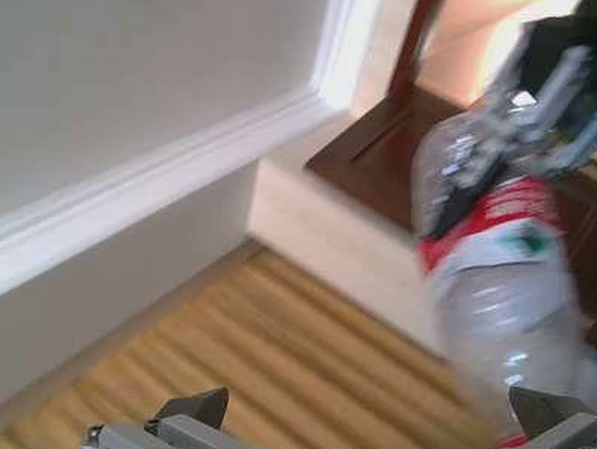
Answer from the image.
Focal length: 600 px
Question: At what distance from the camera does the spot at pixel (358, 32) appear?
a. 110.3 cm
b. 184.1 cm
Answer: b. 184.1 cm

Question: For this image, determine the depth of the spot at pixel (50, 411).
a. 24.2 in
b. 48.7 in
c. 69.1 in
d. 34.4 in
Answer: c. 69.1 in

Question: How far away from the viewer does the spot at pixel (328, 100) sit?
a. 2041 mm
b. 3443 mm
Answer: a. 2041 mm

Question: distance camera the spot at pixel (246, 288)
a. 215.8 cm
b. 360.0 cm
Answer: a. 215.8 cm

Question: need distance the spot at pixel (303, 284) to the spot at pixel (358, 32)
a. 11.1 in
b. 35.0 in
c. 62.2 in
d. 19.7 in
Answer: b. 35.0 in

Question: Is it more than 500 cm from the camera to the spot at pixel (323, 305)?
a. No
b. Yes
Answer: a. No

